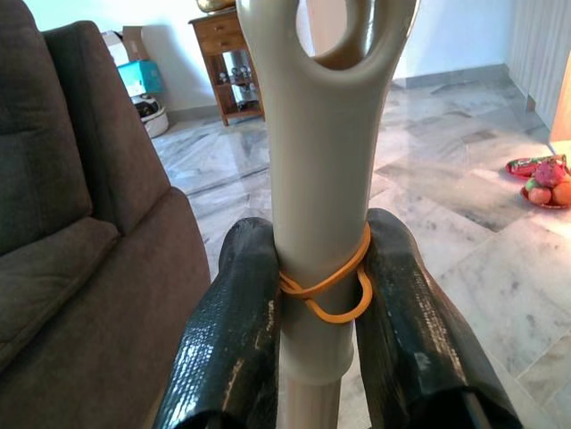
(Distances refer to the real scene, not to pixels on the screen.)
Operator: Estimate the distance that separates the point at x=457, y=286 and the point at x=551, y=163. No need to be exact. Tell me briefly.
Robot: About 561 mm, straight-line.
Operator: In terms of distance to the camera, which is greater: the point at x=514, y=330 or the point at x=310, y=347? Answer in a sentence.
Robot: The point at x=514, y=330 is further.
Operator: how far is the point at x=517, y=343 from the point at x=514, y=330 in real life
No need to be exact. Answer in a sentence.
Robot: I'd say 37 mm.
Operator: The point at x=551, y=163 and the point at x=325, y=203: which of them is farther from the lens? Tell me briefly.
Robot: the point at x=551, y=163
